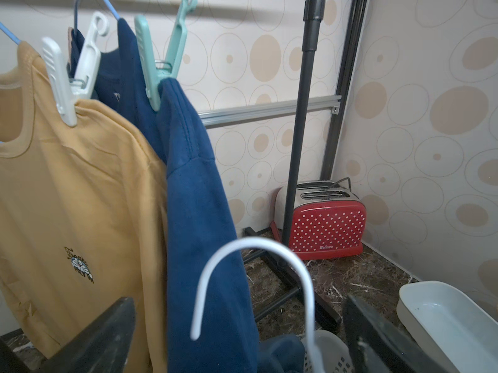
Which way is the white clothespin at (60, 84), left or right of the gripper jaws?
left
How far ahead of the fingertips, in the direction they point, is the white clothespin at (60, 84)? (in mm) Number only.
101
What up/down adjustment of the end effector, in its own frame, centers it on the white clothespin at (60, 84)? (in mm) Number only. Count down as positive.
-82
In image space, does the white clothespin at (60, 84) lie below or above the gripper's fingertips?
above
